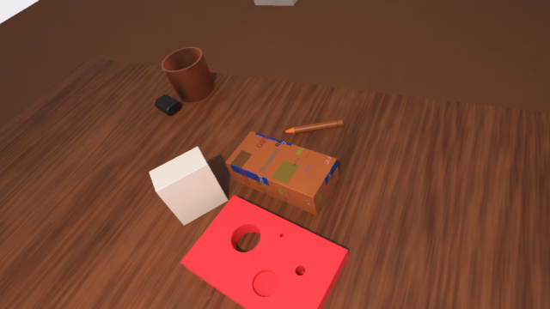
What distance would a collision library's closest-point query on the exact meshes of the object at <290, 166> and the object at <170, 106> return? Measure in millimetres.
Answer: 205
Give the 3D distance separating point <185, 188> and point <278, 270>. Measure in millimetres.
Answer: 152
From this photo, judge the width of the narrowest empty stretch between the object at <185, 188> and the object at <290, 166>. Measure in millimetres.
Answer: 21
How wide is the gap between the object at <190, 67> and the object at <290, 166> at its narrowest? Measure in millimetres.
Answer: 190
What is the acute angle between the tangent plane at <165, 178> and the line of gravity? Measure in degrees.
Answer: 90
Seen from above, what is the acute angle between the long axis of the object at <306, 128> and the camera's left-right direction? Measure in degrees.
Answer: 1
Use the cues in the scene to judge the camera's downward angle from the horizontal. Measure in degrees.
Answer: 47
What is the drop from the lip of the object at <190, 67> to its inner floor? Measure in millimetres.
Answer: 68
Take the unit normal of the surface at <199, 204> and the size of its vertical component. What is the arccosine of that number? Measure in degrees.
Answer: 90
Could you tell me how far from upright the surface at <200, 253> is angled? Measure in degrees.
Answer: 90
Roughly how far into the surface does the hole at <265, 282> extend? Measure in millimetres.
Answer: 6
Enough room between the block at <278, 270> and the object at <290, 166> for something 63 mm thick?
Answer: no
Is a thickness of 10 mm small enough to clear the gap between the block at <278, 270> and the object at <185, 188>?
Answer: yes
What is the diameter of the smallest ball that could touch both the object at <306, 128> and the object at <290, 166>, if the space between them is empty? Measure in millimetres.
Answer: 43
